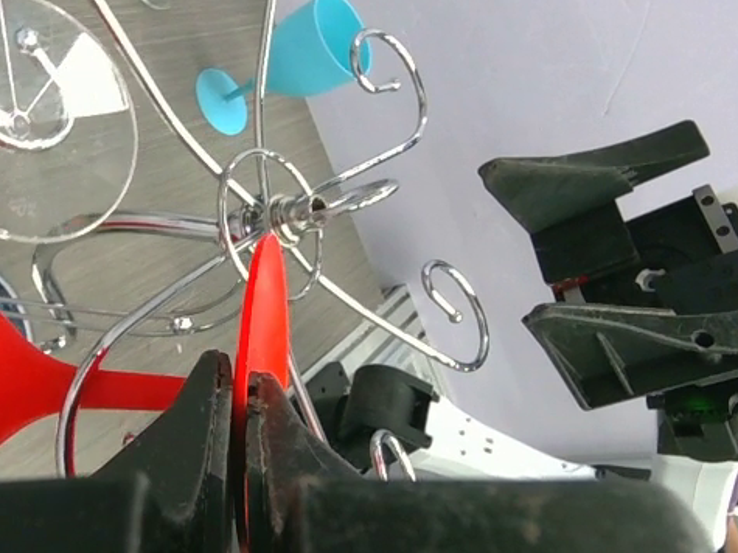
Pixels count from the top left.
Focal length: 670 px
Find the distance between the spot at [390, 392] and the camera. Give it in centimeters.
Approximately 62.4 cm.

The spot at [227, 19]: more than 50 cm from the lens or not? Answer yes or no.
yes

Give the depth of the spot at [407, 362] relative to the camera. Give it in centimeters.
Close to 92.2 cm.

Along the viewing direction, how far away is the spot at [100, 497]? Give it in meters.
It's about 0.032 m away.

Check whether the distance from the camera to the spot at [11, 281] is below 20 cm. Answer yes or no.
no

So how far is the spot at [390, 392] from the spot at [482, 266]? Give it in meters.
The distance is about 0.317 m.

